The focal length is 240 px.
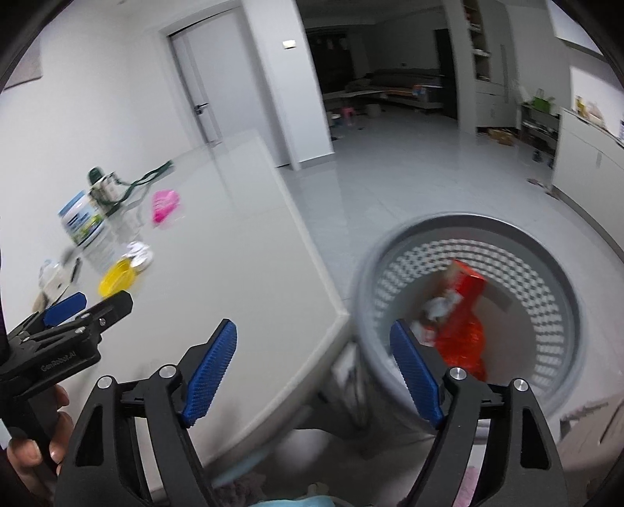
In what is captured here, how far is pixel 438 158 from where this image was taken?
1.962m

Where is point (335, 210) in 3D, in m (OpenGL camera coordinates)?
(0.156, 0.391, -1.634)

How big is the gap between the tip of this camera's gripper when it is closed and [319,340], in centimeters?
4.5

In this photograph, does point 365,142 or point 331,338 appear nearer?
point 331,338

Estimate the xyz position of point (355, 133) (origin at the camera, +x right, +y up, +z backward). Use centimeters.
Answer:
(59.4, 182.8, -291.0)

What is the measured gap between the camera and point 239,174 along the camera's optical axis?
1.528ft

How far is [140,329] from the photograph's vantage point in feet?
0.703

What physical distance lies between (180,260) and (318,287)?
20.0cm

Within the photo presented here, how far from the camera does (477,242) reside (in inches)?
10.60

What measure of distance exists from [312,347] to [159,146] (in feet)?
7.233

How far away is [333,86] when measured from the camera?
5255mm

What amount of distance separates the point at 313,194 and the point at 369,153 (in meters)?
0.953

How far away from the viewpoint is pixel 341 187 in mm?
1848

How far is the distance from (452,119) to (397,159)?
239.1cm

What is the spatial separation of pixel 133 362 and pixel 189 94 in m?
2.688

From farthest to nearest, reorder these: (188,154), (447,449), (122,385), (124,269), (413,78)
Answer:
1. (413,78)
2. (188,154)
3. (124,269)
4. (122,385)
5. (447,449)

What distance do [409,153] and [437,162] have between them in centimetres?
33.6

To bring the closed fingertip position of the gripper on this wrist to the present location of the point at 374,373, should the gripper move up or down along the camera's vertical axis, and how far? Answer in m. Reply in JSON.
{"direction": "down", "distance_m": 0.042}

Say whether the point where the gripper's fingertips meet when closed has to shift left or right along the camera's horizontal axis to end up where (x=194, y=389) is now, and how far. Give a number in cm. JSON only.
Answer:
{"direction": "left", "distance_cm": 4.1}

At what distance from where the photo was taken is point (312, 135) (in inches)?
83.90

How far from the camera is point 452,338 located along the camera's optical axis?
0.294 meters

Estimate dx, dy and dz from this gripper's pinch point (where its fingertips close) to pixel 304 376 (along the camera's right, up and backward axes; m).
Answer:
(-0.007, -0.039, -0.024)

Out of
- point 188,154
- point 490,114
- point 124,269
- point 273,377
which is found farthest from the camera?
point 490,114

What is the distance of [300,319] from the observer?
0.187m

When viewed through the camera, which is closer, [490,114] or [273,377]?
[273,377]

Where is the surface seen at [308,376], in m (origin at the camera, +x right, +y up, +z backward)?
(-0.003, -0.076, -0.154)
